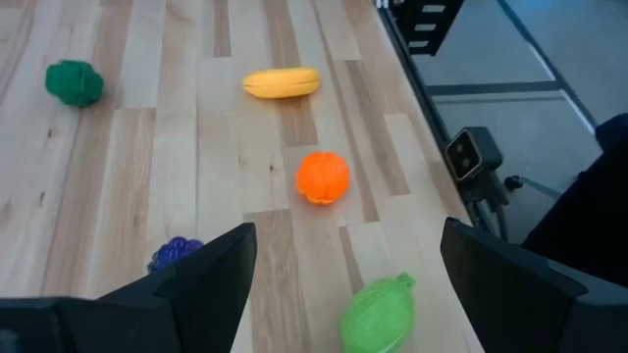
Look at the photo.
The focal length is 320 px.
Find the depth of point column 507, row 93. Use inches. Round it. 65
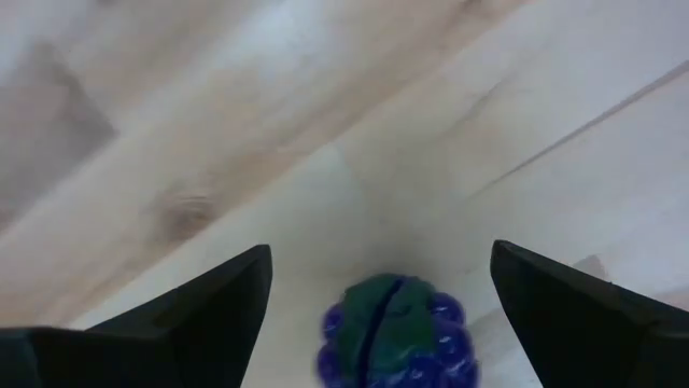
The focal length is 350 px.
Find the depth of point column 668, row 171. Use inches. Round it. 5
